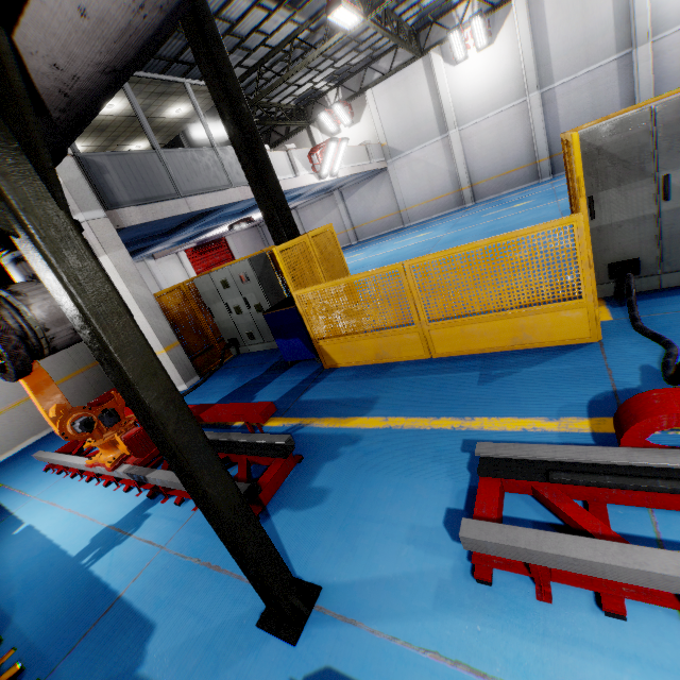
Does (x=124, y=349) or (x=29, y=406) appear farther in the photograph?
(x=29, y=406)

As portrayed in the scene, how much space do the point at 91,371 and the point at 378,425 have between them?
380 inches

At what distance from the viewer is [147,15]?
120cm

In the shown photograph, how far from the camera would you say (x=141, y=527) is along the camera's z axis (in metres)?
3.93

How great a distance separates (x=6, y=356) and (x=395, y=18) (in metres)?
19.9

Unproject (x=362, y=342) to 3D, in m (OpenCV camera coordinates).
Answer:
(0.37, 0.04, 5.52)

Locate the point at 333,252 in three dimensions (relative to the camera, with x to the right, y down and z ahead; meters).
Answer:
(-0.14, -1.78, 6.90)

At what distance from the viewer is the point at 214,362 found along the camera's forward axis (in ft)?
29.1

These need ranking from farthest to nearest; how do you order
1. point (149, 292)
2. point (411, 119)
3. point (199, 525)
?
1. point (411, 119)
2. point (149, 292)
3. point (199, 525)

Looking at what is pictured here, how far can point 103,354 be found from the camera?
1653 mm

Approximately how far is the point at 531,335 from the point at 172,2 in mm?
4448

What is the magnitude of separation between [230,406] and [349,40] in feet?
61.1

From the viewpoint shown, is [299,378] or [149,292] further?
[149,292]

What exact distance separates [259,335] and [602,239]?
6.81 meters

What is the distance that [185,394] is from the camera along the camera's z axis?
762 cm

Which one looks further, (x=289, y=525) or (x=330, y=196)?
(x=330, y=196)

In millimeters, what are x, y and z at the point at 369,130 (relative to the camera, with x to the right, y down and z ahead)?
(1793, -12874, 20859)

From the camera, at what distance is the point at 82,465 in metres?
5.27

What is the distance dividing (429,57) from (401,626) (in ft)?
76.1

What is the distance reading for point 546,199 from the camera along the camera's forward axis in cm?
1309

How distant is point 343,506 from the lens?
3.13 m

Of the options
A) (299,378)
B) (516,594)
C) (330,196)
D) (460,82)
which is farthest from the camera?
(330,196)

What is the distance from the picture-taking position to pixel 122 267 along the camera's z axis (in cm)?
720
